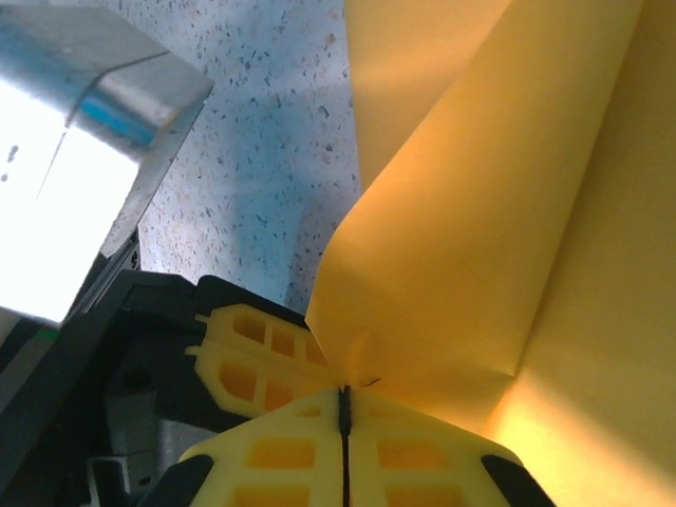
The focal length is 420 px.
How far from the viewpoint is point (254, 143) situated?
151mm

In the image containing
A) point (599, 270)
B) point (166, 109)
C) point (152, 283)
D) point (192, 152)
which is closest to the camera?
point (166, 109)

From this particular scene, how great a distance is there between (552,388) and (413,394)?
1.26 inches

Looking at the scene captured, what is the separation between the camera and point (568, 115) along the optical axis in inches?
2.85

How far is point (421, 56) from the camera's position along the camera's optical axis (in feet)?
0.321

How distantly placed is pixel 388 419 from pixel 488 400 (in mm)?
40

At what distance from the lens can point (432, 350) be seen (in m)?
0.097

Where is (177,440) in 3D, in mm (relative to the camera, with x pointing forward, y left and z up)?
(87, 34, -39)

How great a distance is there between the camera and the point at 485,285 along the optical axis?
3.50 inches

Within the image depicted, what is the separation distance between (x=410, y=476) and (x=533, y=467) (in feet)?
0.196

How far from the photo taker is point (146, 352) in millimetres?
97

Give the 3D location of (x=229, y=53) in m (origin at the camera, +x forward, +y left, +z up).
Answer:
(0.150, 0.040, 0.075)

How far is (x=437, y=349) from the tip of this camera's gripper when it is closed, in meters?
0.026

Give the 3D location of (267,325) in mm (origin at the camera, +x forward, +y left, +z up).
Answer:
(123, 21, -20)

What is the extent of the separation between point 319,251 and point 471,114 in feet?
0.244

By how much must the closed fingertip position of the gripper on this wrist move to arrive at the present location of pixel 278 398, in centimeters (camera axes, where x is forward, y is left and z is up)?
(1.1, 1.7, -0.1)

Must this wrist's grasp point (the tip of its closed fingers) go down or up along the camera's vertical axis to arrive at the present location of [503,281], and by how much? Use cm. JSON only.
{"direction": "up", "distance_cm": 3.0}

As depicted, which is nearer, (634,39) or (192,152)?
(634,39)

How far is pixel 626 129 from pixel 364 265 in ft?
0.181

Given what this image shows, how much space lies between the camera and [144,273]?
11.6cm

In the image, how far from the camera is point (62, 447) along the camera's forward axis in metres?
0.079

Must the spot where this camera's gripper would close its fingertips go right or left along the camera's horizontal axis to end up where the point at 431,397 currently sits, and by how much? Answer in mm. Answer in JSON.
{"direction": "right", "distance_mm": 22}

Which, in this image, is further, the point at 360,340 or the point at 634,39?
the point at 360,340

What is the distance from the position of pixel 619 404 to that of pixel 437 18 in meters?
0.092

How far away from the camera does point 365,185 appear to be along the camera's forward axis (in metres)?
0.118

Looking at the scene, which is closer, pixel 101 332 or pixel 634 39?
pixel 634 39

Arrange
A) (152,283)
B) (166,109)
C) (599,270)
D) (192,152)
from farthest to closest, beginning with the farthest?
(192,152), (152,283), (599,270), (166,109)
